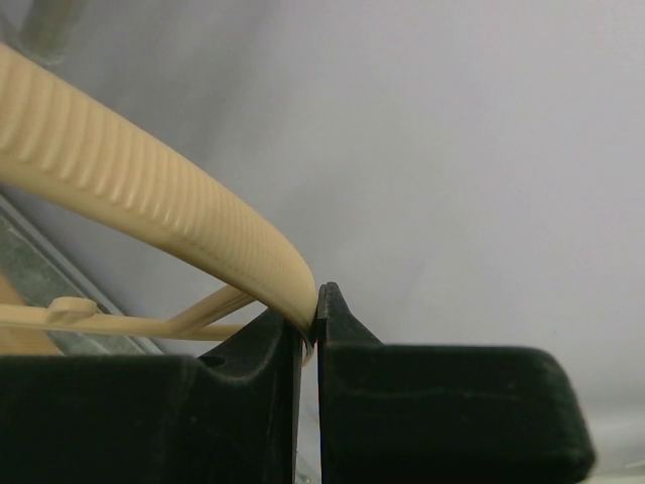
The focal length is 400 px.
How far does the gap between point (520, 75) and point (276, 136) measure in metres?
0.219

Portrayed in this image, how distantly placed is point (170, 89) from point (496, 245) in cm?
35.8

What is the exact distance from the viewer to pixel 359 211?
0.406m

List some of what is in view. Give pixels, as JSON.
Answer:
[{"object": "ribbed tan hanger", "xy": [151, 197]}]

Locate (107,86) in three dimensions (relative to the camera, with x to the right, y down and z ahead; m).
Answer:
(-0.235, -0.161, 0.413)

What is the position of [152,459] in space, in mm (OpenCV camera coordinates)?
(-13, 16, 29)

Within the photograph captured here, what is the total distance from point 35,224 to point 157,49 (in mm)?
335

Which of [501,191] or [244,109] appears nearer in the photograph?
[501,191]

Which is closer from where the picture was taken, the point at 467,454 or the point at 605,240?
the point at 467,454

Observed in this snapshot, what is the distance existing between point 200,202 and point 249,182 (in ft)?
1.223

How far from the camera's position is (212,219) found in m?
0.064

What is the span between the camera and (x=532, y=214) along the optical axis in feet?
1.178

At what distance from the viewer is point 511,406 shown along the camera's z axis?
0.102ft

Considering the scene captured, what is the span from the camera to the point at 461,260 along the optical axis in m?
0.404

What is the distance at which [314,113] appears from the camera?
1.203 ft

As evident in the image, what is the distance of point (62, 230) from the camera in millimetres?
550

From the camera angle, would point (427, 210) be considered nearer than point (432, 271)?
Yes

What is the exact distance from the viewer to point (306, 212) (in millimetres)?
424
